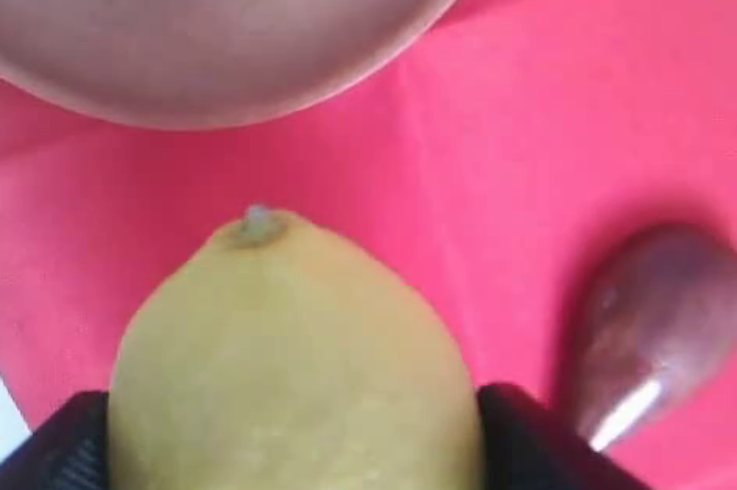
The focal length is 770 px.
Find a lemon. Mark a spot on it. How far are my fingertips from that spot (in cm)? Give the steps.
Where the fingertips would meet: at (294, 445), depth ~ 12.0 cm
Lemon: at (295, 433), depth ~ 9.4 cm
Ahead = object depth - fingertip depth = 9.4 - 12.0 = -2.6 cm
Right of the fingertips ~ 0.0 cm
Down from the fingertips ~ -0.9 cm
Total distance = sqrt(ahead**2 + right**2 + down**2) = sqrt((-2.6)**2 + 0.0**2 + (-0.9)**2) = 2.8 cm
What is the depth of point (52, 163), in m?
0.190
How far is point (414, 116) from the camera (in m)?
0.187
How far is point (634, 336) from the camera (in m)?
0.194
